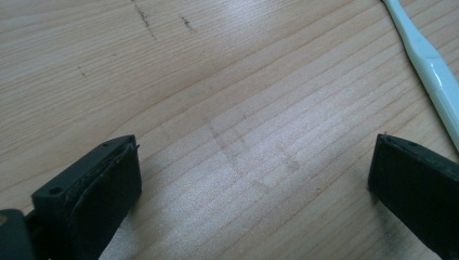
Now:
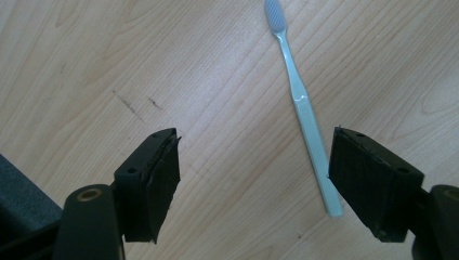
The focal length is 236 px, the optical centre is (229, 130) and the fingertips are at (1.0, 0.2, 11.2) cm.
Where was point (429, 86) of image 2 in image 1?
out of view
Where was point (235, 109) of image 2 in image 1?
[315, 56]
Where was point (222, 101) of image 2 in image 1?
[297, 42]
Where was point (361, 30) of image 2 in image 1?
out of view
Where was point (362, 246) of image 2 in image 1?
out of view
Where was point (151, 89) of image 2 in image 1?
[191, 9]
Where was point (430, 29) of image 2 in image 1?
out of view
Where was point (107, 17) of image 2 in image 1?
out of view
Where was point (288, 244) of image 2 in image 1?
out of view
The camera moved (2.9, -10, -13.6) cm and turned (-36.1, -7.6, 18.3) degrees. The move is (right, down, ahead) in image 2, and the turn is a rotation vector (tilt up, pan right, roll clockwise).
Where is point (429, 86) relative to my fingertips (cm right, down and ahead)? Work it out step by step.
Match in image 1: out of view, so can't triangulate
Depth ≈ 17.5 cm
Right of the camera ≈ 15.0 cm
Down from the camera ≈ -3.3 cm
Offset = (right, down, depth) − fingertips = (15.0, -3.3, 17.5) − (1.0, 0.2, 11.2) = (14.0, -3.5, 6.3) cm
Between the fingers? no
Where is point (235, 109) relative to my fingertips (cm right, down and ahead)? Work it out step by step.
Match in image 1: (315, 56)
Lens distortion: small
With the camera's turn undone = (315, 56) rotated by (36.1, 7.6, -18.3) degrees = (343, -270)
Disparity in y = -270 − 109 = -379 px
Pixels from centre = -270 − 130 = -400 px
Depth = (focal length × move down − pixels from centre × move ahead) / disparity = (236 × (-10) − (-400) × (-13.6)) / (-379) = (-2360 − 5440) / (-379) = -7800 / (-379) = 20.6 cm
Right of the camera = (x − centre x) × depth / focal length = (235 − 229) × 20.6 / 236 = 0.5 cm
Down from the camera = (y − centre y) × depth / focal length = (109 − 130) × 20.6 / 236 = -1.8 cm
Offset = (right, down, depth) − fingertips = (0.5, -1.8, 20.6) − (1.0, 0.2, 11.2) = (-0.5, -2.0, 9.4) cm
Between the fingers? no
